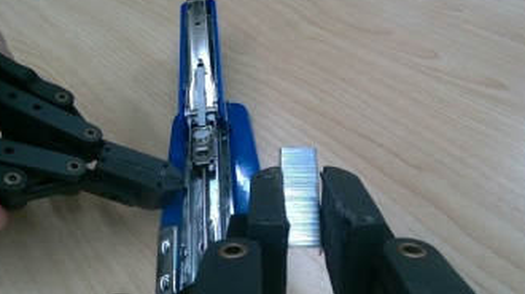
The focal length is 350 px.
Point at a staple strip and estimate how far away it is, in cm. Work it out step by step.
Position in the image: (299, 193)
Opposite edges: (298, 148), (307, 246)
Size in pixels = √((307 - 298)² + (246 - 148)²) = 98 px
Physical size ≈ 2.8 cm
Distance = focal length · physical size / size in pixels = 350 · 2.8 / 98 = 10.0 cm
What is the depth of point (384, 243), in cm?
7.2
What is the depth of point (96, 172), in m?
0.15
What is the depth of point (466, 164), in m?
0.20
